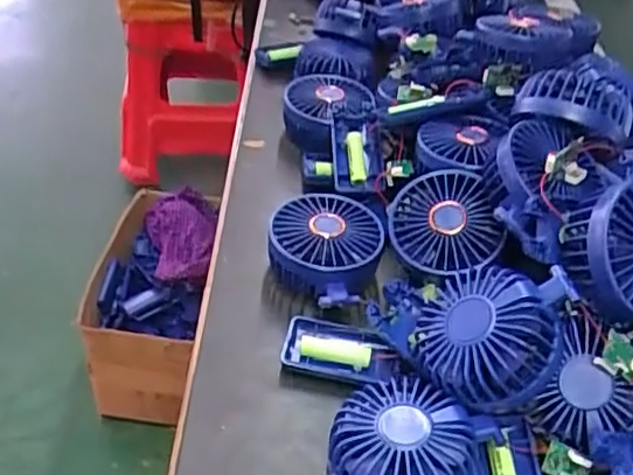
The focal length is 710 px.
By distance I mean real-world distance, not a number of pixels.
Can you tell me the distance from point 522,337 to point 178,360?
74.2 cm

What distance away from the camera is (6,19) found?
2.182 meters

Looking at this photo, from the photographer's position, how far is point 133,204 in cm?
134.1

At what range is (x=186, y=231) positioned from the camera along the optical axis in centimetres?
120.2

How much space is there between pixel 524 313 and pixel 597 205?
7.9 cm

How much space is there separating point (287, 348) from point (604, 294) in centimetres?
21.0

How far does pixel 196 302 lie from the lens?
1.143 m

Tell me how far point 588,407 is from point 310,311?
0.201 meters

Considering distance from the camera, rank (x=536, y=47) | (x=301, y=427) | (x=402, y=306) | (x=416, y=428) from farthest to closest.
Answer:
(x=536, y=47) → (x=402, y=306) → (x=301, y=427) → (x=416, y=428)

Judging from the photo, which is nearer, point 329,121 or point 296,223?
point 296,223

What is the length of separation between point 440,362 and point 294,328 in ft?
0.369

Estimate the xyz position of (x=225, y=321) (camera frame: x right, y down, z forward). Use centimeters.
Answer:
(-6.2, 5.8, 48.8)

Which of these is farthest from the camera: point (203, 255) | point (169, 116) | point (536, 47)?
point (169, 116)

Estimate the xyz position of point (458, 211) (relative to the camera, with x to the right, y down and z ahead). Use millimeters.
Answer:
(108, -19, 539)

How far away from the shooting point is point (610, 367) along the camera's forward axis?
0.431 metres

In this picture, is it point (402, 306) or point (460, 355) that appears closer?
point (460, 355)

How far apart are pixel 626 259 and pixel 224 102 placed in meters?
1.453

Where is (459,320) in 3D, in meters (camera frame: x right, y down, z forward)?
(0.089, 0.052, 0.440)

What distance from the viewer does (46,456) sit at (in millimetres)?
1176

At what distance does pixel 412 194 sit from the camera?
1.802 feet

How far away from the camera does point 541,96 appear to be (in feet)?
1.813

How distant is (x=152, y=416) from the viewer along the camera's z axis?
1247 mm

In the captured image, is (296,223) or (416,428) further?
(296,223)
